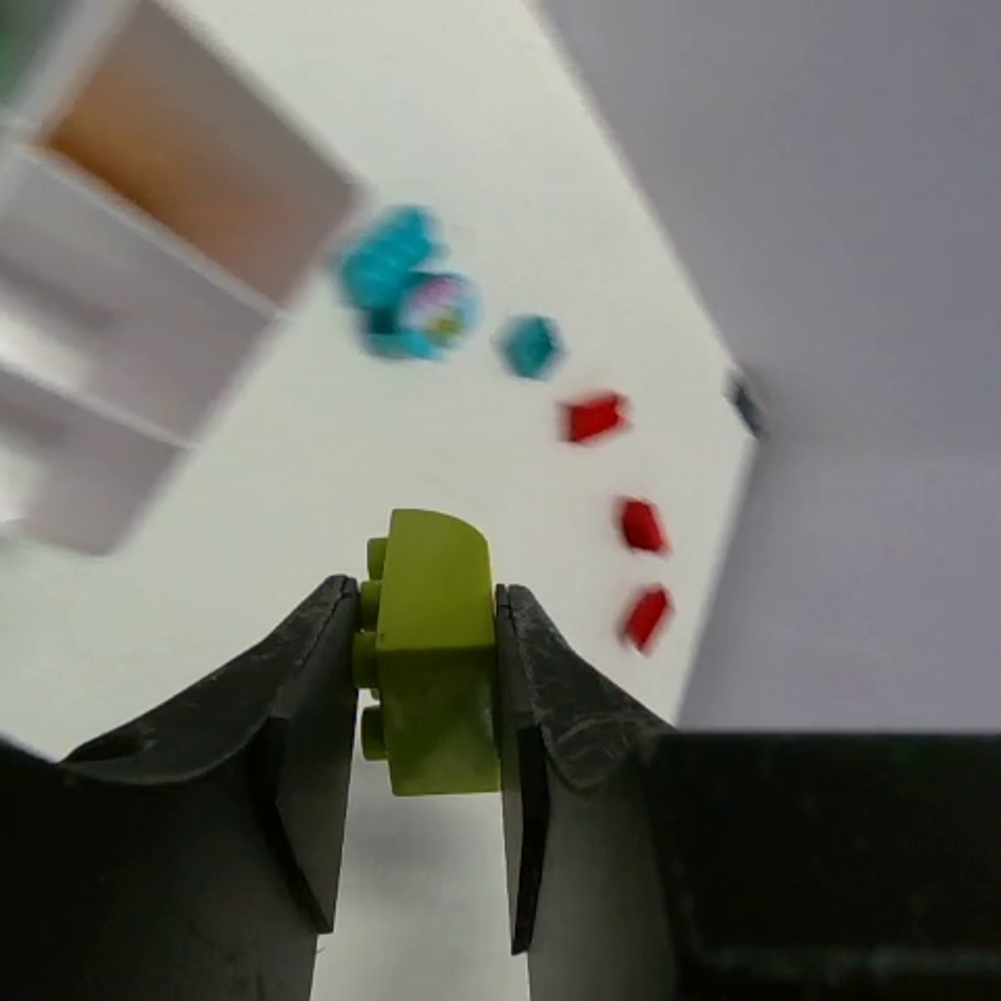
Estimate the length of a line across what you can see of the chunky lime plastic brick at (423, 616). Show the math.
Real span ~ 5.1 cm
Edges: (420, 511), (429, 792)
Apparent span = sqrt((429 - 420)**2 + (792 - 511)**2) = 281 px
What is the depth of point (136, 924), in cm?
5.2
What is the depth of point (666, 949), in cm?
3.8
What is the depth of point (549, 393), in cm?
62.0
